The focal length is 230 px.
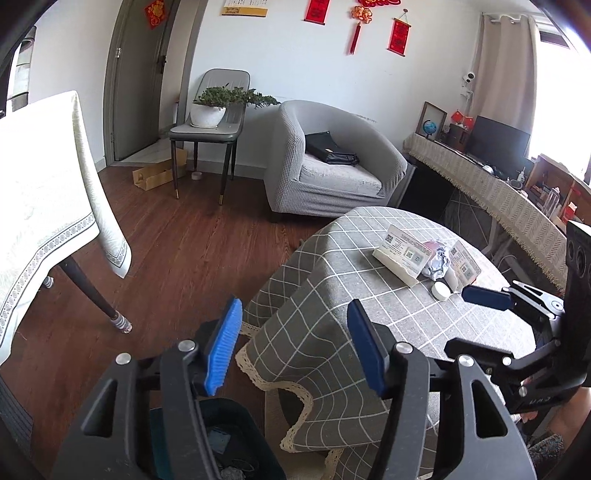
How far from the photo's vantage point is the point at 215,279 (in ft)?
2.857

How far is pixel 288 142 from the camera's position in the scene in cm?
91.4

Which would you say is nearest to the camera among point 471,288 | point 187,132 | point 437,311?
point 471,288

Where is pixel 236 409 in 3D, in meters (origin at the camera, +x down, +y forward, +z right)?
(0.306, 0.331, -0.107)

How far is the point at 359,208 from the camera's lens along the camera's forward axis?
0.428 meters

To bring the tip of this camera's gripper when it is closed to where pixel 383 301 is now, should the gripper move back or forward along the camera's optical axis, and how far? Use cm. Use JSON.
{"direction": "forward", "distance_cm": 11.5}

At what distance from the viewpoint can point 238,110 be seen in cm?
125.8

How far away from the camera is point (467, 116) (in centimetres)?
127.5

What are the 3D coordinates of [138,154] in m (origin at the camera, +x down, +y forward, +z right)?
(-0.921, 1.787, -1.586)

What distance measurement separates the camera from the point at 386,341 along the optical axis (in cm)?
8.1

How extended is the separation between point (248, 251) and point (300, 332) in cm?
82.5

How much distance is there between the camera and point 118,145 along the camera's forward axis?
1.528 metres

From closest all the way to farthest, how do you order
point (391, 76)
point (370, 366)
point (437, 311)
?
point (370, 366) < point (437, 311) < point (391, 76)

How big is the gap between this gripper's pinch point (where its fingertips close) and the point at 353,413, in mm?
158

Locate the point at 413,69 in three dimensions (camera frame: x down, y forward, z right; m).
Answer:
(-1.323, 1.146, 0.907)

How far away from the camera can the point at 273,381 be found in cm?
28.0

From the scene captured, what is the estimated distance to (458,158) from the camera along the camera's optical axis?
3.350ft

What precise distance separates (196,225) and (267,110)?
0.912 m

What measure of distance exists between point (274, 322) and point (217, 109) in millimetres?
1239

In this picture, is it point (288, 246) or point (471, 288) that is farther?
point (288, 246)

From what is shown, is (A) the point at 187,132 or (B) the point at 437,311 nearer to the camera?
(B) the point at 437,311

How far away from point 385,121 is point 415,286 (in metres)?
1.612

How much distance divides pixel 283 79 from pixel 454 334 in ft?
5.370

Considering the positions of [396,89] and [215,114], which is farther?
[396,89]

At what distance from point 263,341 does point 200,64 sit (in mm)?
1737

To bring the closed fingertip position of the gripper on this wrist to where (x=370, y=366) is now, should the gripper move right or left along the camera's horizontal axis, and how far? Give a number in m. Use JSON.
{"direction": "right", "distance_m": 0.030}

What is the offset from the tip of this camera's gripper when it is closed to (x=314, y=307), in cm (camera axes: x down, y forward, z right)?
(3.5, 11.6, 2.4)
